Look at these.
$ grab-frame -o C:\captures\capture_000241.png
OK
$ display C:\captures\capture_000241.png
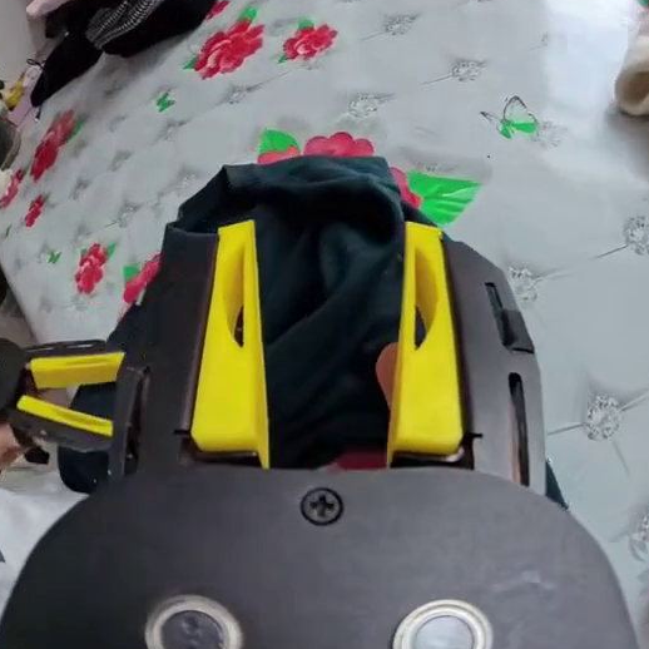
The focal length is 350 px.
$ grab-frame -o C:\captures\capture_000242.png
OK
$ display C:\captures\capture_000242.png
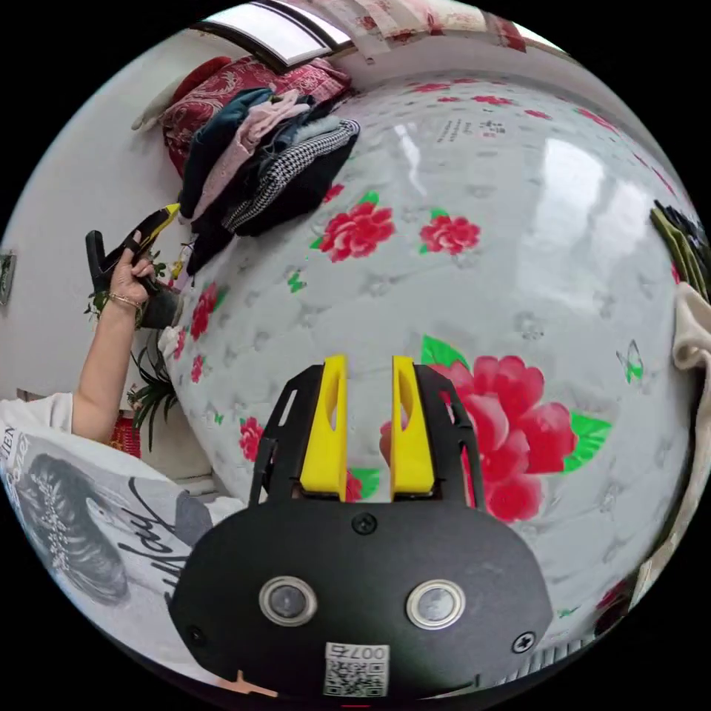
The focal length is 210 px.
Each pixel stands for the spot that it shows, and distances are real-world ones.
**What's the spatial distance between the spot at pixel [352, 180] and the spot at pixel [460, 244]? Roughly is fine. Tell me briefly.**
roughly 36 cm

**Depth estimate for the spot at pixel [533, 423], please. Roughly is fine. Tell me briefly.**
18 cm, roughly.

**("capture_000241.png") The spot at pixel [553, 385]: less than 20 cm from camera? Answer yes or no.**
no

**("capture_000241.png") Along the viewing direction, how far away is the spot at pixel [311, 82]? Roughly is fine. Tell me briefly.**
About 40 cm.

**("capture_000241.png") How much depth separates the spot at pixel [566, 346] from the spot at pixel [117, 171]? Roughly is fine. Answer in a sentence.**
The spot at pixel [117, 171] is farther by 27 cm.

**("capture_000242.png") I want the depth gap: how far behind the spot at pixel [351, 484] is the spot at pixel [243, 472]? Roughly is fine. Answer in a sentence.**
The spot at pixel [243, 472] sits 10 cm further back.

